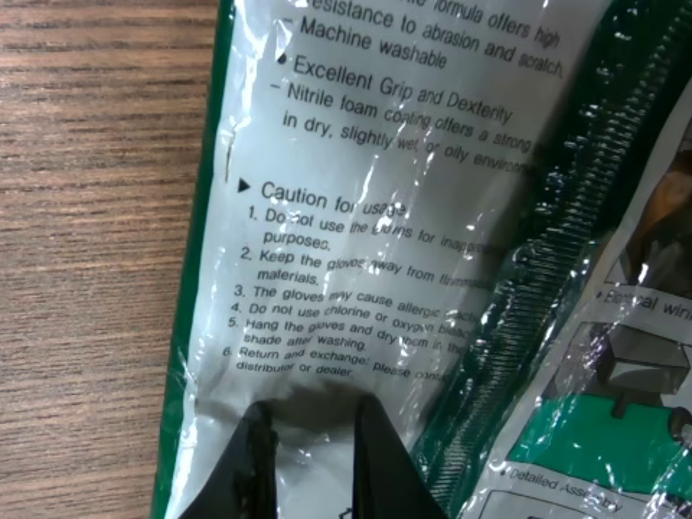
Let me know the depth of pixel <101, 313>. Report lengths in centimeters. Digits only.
8.4
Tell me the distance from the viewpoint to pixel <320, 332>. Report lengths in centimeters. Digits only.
8.2
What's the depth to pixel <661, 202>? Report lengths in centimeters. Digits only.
8.3
